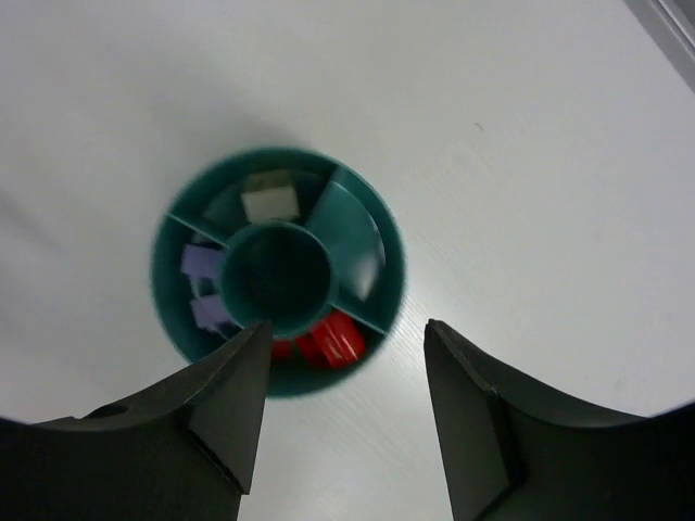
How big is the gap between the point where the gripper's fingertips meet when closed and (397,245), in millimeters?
116

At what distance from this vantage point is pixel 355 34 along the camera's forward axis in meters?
0.330

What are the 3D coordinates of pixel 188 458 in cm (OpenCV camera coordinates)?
(-2.8, 3.3, 7.2)

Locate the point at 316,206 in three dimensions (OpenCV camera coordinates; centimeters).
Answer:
(-2.2, -3.4, 24.6)

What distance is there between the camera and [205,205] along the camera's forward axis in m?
0.265

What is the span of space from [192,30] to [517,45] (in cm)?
25.5

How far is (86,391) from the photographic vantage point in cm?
33.3

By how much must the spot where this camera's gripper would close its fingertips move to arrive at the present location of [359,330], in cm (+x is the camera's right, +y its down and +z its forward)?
(0.6, 1.9, 12.3)

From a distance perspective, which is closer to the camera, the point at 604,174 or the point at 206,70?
the point at 206,70

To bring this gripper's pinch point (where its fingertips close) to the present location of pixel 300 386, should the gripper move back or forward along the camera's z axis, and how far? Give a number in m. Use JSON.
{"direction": "forward", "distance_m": 0.115}

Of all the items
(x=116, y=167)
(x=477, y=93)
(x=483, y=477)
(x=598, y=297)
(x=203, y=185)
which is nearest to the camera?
(x=483, y=477)

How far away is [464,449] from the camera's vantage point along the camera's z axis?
9.8 centimetres

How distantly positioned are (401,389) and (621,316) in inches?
7.99

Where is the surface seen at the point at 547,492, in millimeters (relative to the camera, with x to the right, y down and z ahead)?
(27, 32, 60)

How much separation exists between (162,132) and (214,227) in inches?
4.49

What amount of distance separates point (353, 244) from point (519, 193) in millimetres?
168

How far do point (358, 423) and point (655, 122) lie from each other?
357mm

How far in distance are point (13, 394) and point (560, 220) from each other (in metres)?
0.460

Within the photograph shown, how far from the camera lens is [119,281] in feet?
1.079

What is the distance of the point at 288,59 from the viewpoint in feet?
1.074

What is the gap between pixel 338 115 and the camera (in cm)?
33.4

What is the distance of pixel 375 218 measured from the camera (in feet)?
0.878

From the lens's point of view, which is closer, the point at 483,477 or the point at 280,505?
the point at 483,477

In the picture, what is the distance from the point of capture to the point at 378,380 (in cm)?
35.4

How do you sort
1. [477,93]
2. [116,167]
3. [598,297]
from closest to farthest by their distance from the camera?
[116,167] < [477,93] < [598,297]

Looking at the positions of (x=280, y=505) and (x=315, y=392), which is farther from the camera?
(x=280, y=505)

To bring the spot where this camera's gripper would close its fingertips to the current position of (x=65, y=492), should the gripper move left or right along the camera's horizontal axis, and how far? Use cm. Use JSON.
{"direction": "left", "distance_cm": 2.9}
